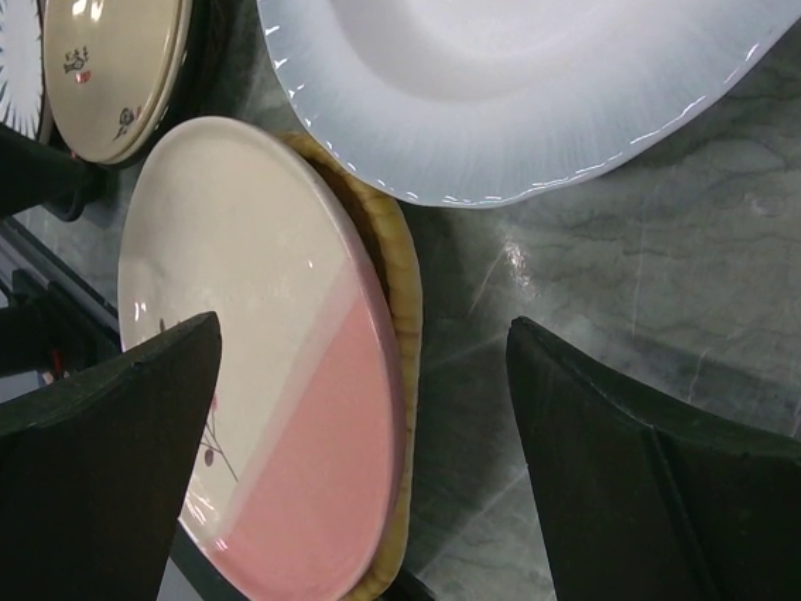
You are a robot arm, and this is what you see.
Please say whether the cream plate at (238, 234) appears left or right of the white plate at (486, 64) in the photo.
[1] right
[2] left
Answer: [2]
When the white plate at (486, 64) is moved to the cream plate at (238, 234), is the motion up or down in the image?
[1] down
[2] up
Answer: [1]
